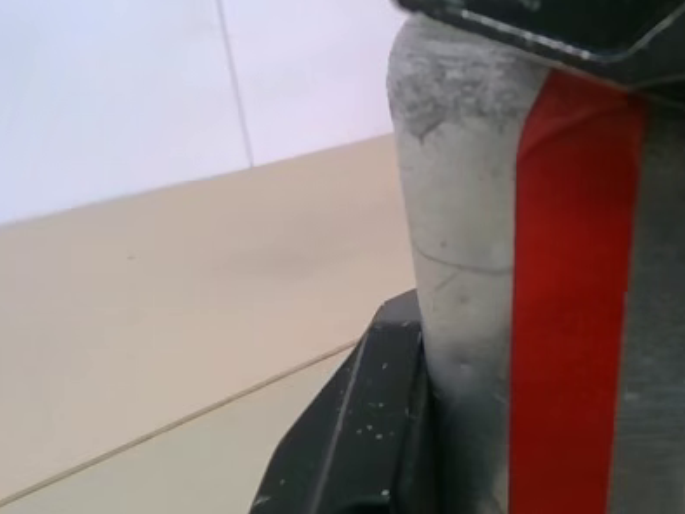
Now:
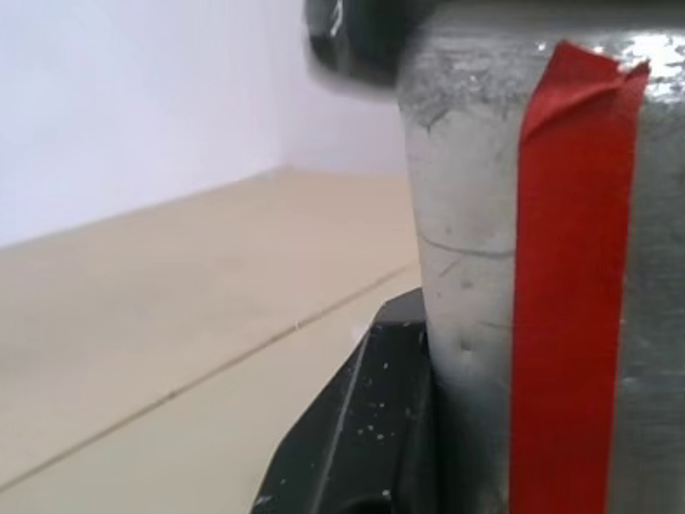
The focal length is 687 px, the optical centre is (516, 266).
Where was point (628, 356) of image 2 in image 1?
moved
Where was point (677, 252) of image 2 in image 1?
moved
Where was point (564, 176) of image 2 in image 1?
moved
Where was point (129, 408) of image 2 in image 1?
hidden
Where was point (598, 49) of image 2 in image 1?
moved
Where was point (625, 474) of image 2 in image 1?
moved
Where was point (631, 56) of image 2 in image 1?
moved
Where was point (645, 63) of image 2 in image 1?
moved
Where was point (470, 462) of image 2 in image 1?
on the gripper
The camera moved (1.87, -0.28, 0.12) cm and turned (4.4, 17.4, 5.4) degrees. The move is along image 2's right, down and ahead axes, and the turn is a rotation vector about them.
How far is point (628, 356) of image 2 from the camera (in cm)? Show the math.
Same point in image 1: it moved, so can't triangulate
Estimated depth ≈ 6.0 cm
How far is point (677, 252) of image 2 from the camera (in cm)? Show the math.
Same point in image 1: it moved, so can't triangulate
Estimated depth ≈ 5.8 cm
